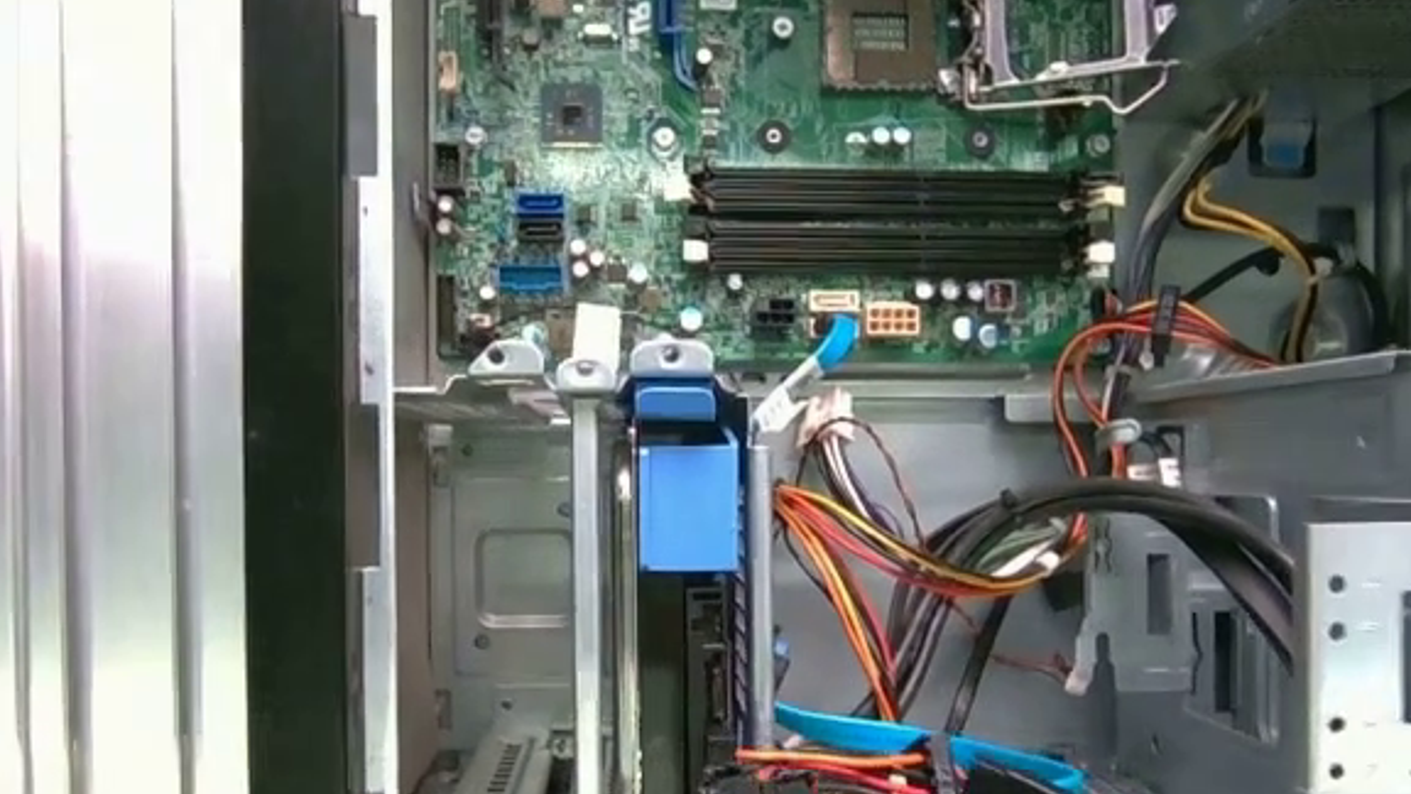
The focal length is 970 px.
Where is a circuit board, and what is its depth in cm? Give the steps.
Position in the image: (748, 45)
Endpoints: (437, 118), (1108, 118)
Span in the image = 1108 - 437 = 671 px
Real span ~ 24.1 cm
Distance = focal length * real span / span in the image = 970 * 24.1 / 671 = 34.8 cm
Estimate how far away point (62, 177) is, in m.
0.348
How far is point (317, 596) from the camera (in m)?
0.182
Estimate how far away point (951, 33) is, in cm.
34.6
